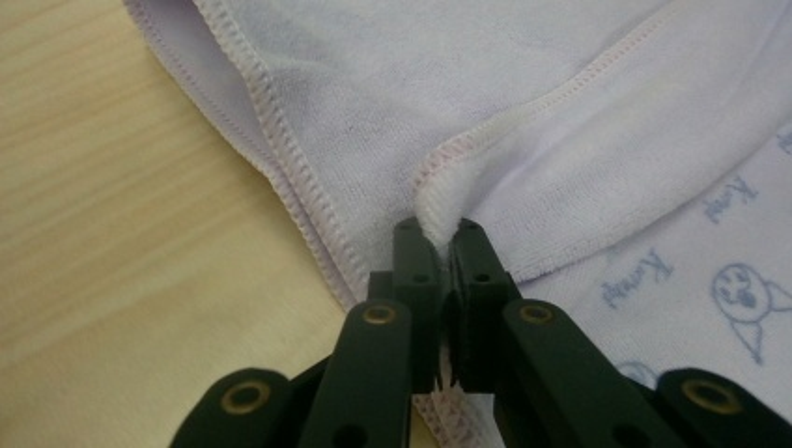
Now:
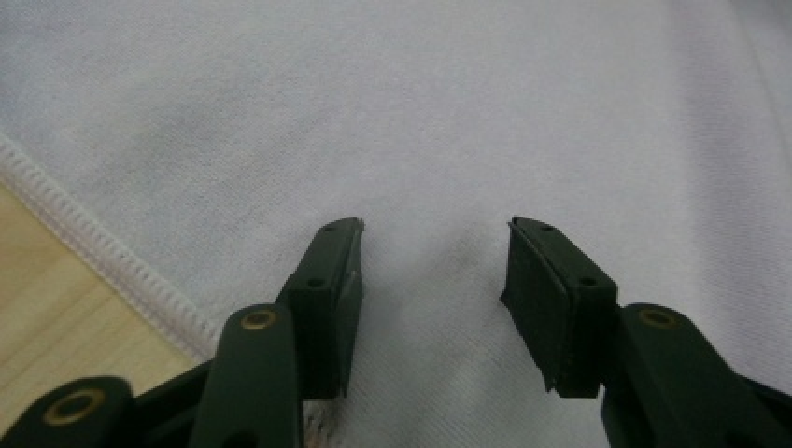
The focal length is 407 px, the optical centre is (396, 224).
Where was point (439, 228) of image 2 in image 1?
[607, 326]
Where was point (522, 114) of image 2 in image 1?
[695, 201]
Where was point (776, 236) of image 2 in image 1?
out of view
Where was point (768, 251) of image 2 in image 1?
out of view
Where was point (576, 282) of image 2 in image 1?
on the gripper
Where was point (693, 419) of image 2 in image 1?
on the gripper
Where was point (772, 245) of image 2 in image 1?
out of view
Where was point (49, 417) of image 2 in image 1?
on the gripper
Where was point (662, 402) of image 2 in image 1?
on the gripper
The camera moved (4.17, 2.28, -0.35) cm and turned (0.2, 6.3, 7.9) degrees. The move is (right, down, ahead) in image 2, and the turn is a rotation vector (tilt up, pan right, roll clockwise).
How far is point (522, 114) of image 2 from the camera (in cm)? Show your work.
Match in image 1: (695, 201)
Lens distortion: small
Corrected for the turn = (695, 201) rotated by (-0.2, -6.3, -7.9) degrees = (626, 169)
Parallax in x = 626 - 522 = 104 px
Pixels from centre = 626 - 396 = 230 px
Depth = (focal length * move right - pixels from centre * move ahead) / parallax = (407 * 4.17 - 230 * (-0.35)) / 104 = (1697.19 - (-80.5)) / 104 = 1777.69 / 104 = 17.1 cm
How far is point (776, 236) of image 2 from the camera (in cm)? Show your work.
Match in image 1: out of view, so can't triangulate
Estimated depth ~ 15.2 cm
